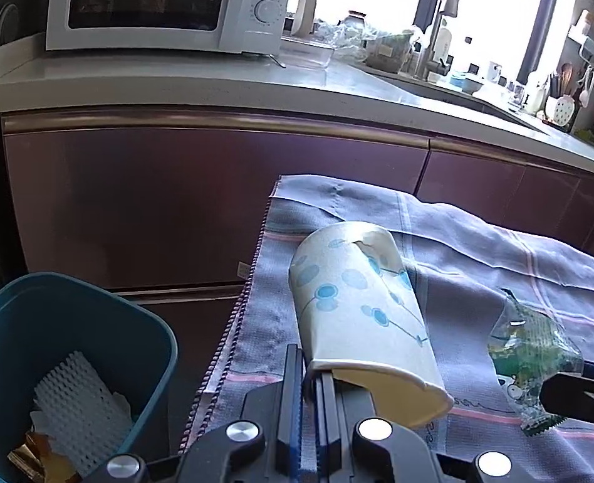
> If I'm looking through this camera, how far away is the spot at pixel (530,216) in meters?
~0.942 metres
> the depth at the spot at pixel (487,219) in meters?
~0.871 metres
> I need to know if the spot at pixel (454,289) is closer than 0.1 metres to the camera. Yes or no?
No
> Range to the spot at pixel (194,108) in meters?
~0.504 metres
